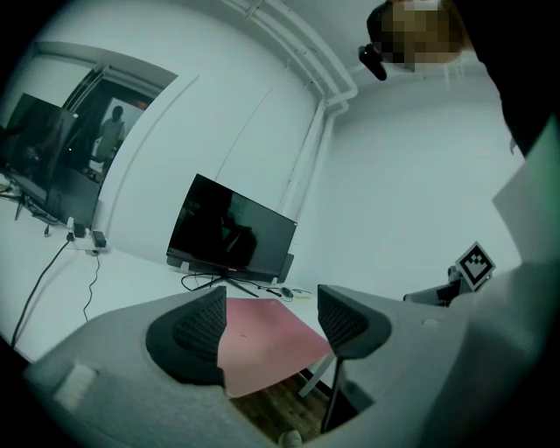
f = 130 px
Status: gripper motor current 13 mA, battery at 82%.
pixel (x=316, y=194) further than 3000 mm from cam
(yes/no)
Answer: No.
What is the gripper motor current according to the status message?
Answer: 13 mA
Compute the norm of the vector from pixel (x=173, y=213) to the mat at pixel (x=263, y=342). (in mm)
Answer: 739 mm.
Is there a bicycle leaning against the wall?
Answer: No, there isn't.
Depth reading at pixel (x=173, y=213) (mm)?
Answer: 613 mm.
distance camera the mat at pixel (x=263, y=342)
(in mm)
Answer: 340 mm.
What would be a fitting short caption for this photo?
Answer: Gripper view of a monitor in a white-walled room
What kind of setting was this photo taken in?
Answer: It was taken indoors, in a room with plain pale walls and pipes running up near the ceiling.
